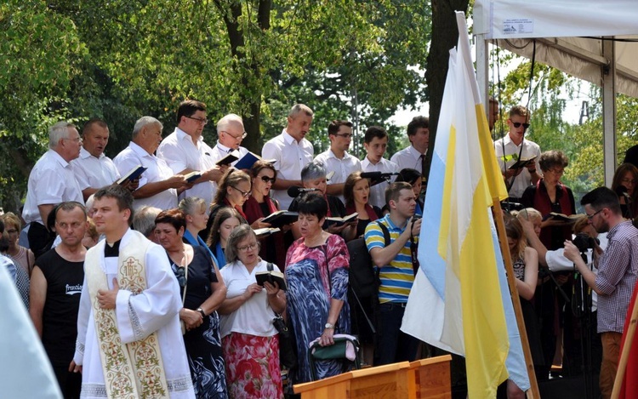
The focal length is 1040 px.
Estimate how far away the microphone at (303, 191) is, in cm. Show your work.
Edges: (287, 190), (319, 190)
True size across the line of sight ~ 29.1 cm
Size in the image = 319 - 287 = 32 px
Distance from the camera = focal length * true size / size in the image = 1040 * 29.1 / 32 = 945.8 cm
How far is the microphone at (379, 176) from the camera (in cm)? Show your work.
Edges: (360, 175), (397, 175)
True size across the line of sight ~ 33.8 cm
Size in the image = 397 - 360 = 37 px
Distance from the camera = focal length * true size / size in the image = 1040 * 33.8 / 37 = 950.1 cm
